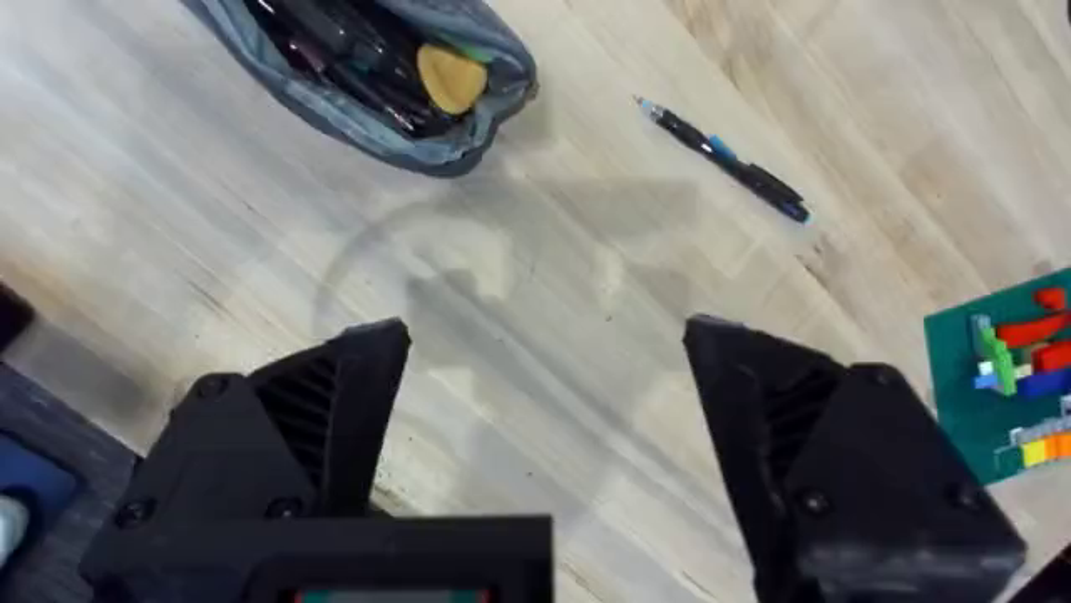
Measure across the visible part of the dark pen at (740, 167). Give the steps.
Actual size: about 14.3 cm
Endpoints: (641, 97), (809, 216)
Size in the image = sqrt((809 - 641)^2 + (216 - 97)^2) = 206 px
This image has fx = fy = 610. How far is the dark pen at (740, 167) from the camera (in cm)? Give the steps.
Distance from the camera = focal length * actual size / size in the image = 610 * 14.3 / 206 = 42.3 cm
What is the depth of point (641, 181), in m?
0.411
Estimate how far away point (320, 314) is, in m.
0.401
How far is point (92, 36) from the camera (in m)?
0.351
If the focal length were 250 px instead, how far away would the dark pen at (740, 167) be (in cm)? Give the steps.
Distance from the camera = focal length * actual size / size in the image = 250 * 14.3 / 206 = 17.4 cm
